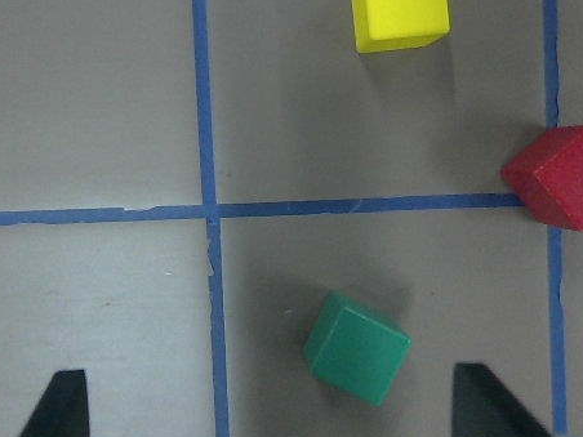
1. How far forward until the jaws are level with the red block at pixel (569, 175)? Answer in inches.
8.5 in
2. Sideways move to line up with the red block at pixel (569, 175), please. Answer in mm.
right 203 mm
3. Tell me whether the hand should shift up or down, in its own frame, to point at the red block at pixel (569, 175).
up
